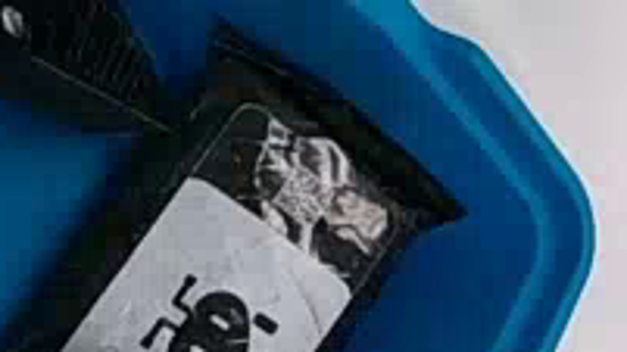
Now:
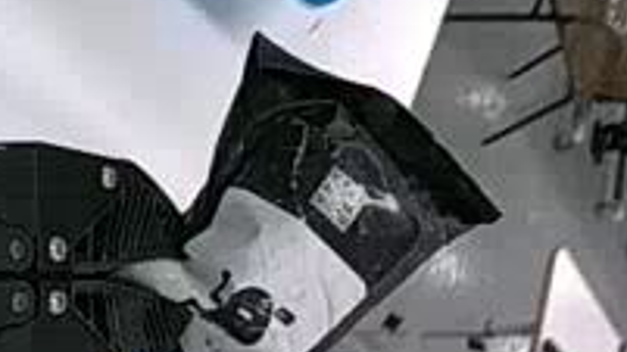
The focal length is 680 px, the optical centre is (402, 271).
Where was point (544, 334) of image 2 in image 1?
out of view
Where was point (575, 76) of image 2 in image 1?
out of view
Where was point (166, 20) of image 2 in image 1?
out of view
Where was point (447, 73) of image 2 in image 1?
out of view
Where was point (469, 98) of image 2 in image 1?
out of view
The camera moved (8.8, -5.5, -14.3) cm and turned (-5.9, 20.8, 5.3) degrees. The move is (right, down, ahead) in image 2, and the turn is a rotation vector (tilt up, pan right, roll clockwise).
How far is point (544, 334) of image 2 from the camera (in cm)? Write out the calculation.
Match in image 1: out of view, so can't triangulate
Depth by eye ≈ 109.9 cm
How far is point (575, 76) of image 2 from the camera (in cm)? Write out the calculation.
Match in image 1: out of view, so can't triangulate
Depth by eye ≈ 203.4 cm
